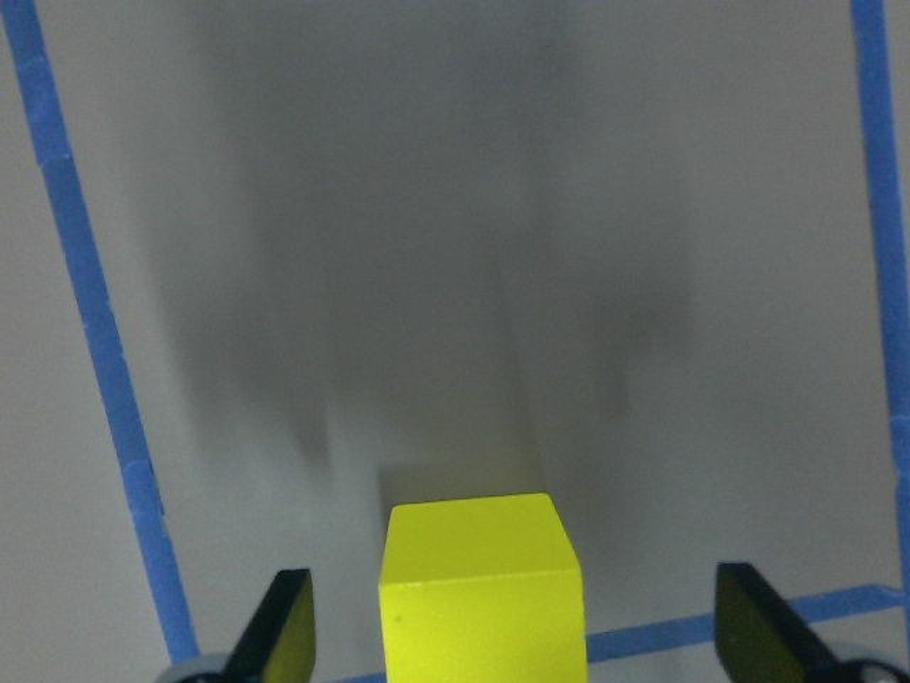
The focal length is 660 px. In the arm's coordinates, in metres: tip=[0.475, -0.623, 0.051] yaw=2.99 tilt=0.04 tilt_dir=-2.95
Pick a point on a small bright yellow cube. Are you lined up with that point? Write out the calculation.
Small bright yellow cube: pixel (485, 592)
Where the gripper would land: (510, 580)
Gap right in the picture ≈ -0.007 m
Gap up in the picture ≈ -0.002 m
Picture right, in the arm's axes = (cos(yaw), sin(yaw)) = (cos(2.99), sin(2.99)) = (-0.989, 0.151)
Picture up, in the arm's axes = (-sin(yaw), cos(yaw)) = (-0.151, -0.989)
Move = gap right × picture right + gap up × picture up = -0.007 × (-0.989, 0.151) + (-0.002) × (-0.151, -0.989) = (0.007, 0.001) m
Target = tip + move = (0.475, -0.623) + (0.007, 0.001) = (0.482, -0.622) m
Distance to move = √(0.007² + 0.001²) = 0.007 m
Lined up (within 0.02 m)? 0.007 < 0.02, so yes
